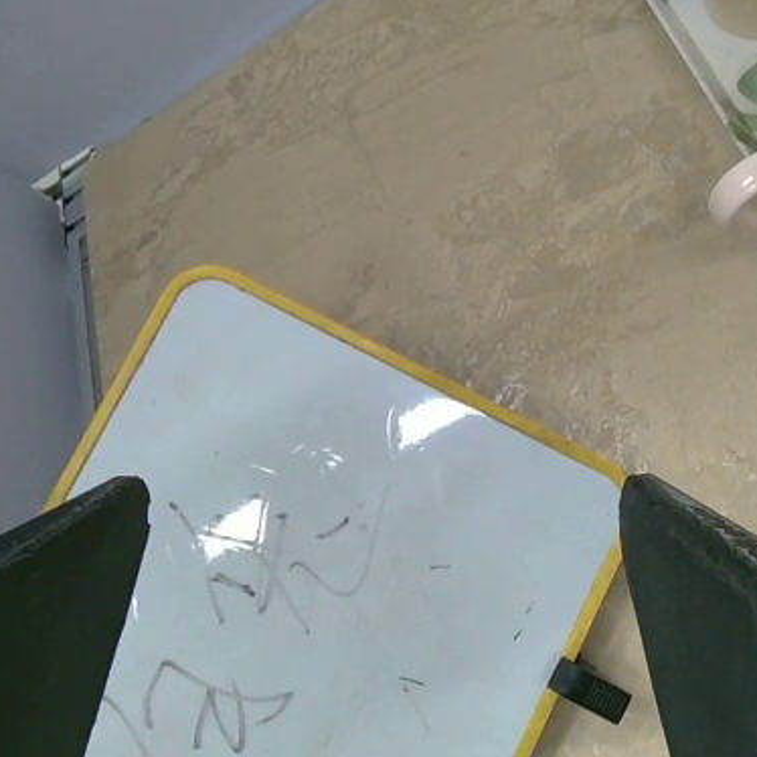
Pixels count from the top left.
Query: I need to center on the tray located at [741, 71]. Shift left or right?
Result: Right
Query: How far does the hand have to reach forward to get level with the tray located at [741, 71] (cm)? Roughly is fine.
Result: 28 centimetres
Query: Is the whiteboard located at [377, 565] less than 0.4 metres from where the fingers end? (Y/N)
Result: Y
